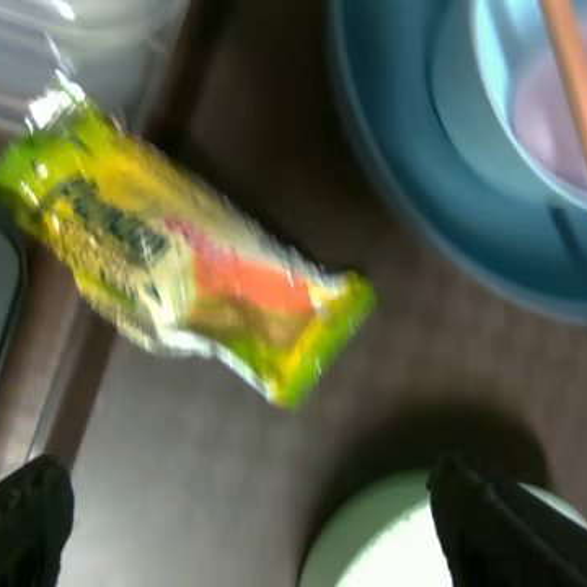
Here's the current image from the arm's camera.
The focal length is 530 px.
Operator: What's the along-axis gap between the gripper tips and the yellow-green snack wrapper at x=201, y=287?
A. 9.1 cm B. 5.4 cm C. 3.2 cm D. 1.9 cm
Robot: A
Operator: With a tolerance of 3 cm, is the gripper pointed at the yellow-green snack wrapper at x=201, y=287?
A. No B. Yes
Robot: B
